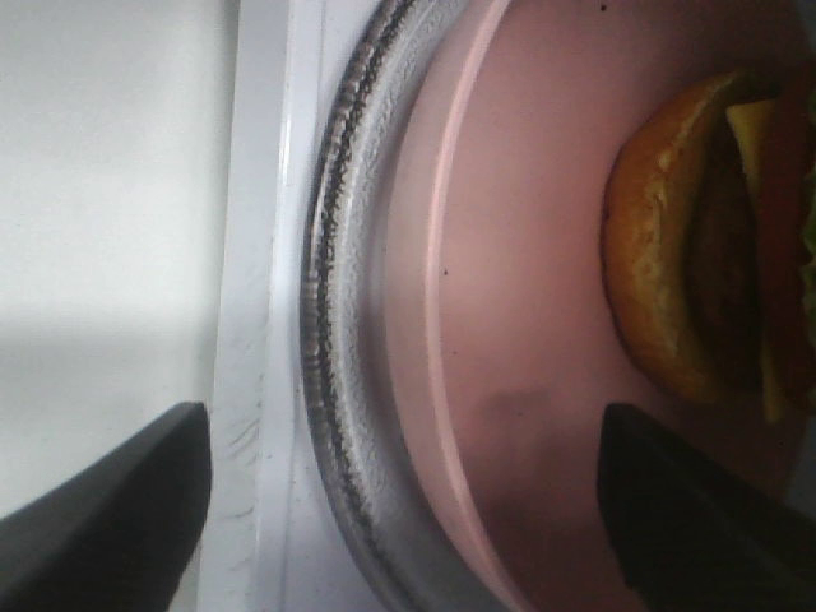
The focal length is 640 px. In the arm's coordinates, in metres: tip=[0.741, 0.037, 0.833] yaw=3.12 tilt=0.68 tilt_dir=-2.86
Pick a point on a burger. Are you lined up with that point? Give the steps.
Burger: pixel (714, 244)
Going straight down, the gripper lands at: (409, 448)
Error right in the picture ≈ 0.113 m
Error up in the picture ≈ 0.031 m
Picture right, in the arm's axes = (cos(yaw), sin(yaw)) = (cos(3.12), sin(3.12)) = (-1.000, 0.022)
Picture up, in the arm's axes = (-sin(yaw), cos(yaw)) = (-0.022, -1.000)
Move = error right * picture right + error up * picture up = 0.113 * (-1.000, 0.022) + 0.031 * (-0.022, -1.000) = (-0.114, -0.029) m
New position = tip + move = (0.741, 0.037) + (-0.114, -0.029) = (0.627, 0.008) m
Length of the move = sqrt((-0.114)^2 + (-0.029)^2) = 0.118 m
Lined up (within 0.02 m)? 0.118 >= 0.02, so no
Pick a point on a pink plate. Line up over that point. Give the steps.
Pink plate: pixel (510, 320)
Going straight down, the gripper lands at: (409, 448)
Error right in the picture ≈ 0.059 m
Error up in the picture ≈ 0.011 m
Picture right, in the arm's axes = (cos(yaw), sin(yaw)) = (cos(3.12), sin(3.12)) = (-1.000, 0.022)
Picture up, in the arm's axes = (-sin(yaw), cos(yaw)) = (-0.022, -1.000)
Move = error right * picture right + error up * picture up = 0.059 * (-1.000, 0.022) + 0.011 * (-0.022, -1.000) = (-0.059, -0.010) m
New position = tip + move = (0.741, 0.037) + (-0.059, -0.010) = (0.682, 0.027) m
Length of the move = sqrt((-0.059)^2 + (-0.010)^2) = 0.060 m
Lined up already (within 0.02 m)? 0.060 >= 0.02, so no
